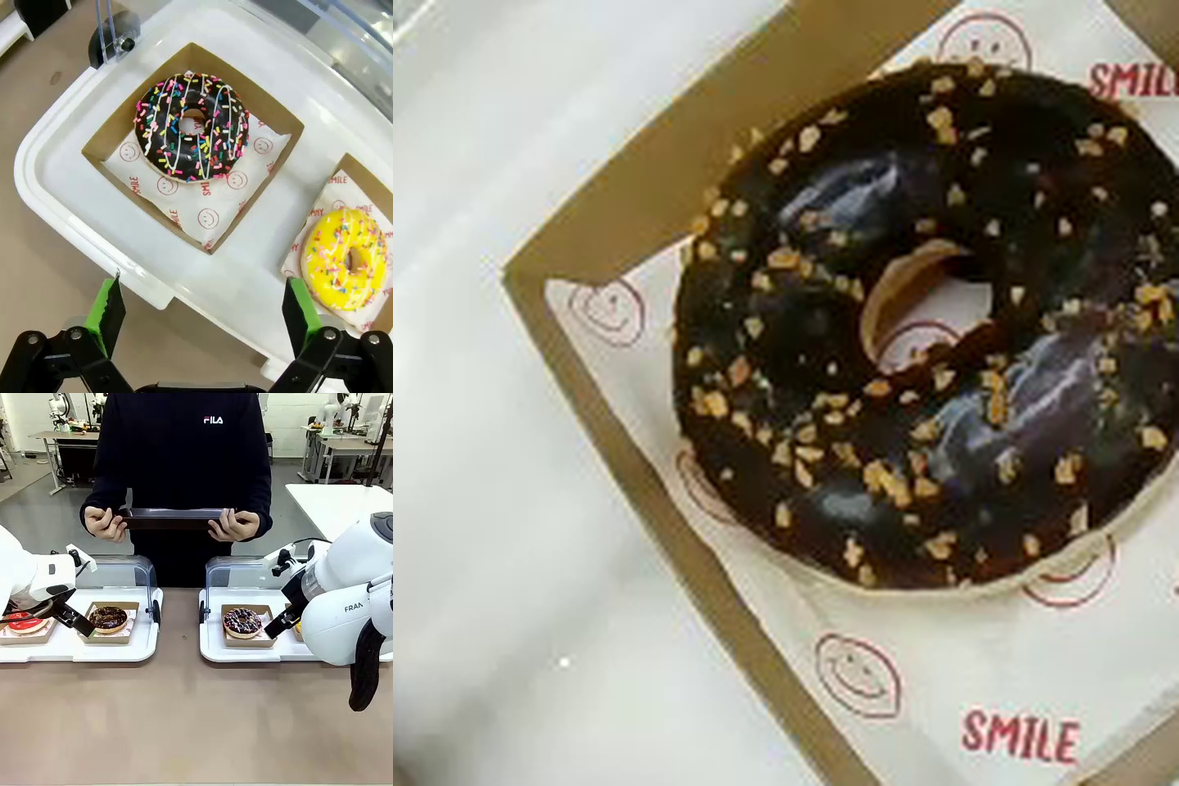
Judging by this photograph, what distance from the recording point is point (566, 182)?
294 millimetres

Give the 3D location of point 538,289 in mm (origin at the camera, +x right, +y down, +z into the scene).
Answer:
(-46, -19, 263)

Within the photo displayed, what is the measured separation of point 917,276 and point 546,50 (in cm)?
11.0

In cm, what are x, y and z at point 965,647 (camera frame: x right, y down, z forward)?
(2.9, 4.2, 23.4)

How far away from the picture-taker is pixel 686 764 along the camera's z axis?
0.255 meters

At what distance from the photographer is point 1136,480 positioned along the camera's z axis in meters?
0.213

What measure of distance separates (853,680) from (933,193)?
0.081 metres

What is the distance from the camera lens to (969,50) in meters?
0.258

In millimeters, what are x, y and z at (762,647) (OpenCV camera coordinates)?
(-4, 40, 230)

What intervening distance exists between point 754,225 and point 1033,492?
0.219 ft

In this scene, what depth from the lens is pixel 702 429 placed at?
23.6 centimetres

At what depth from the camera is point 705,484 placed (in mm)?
242

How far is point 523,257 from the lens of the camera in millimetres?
264

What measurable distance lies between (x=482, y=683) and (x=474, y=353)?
0.066m

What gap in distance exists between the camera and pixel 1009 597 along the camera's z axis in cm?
23.5

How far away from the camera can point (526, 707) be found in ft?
0.884
